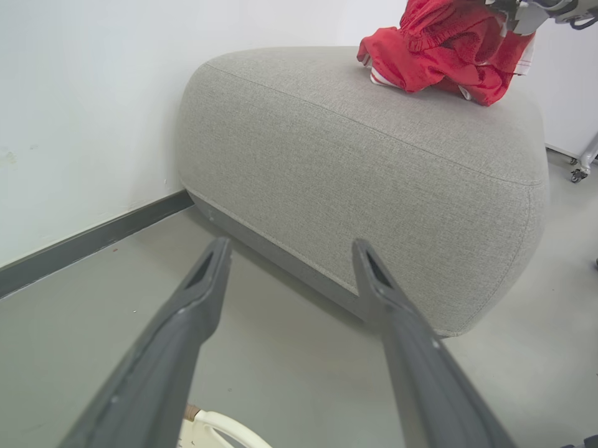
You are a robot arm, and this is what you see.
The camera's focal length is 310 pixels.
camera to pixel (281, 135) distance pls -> around 41.5 cm
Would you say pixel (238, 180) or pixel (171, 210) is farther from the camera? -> pixel (171, 210)
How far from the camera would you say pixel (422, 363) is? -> around 8.1 cm
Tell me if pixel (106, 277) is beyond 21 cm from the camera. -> yes
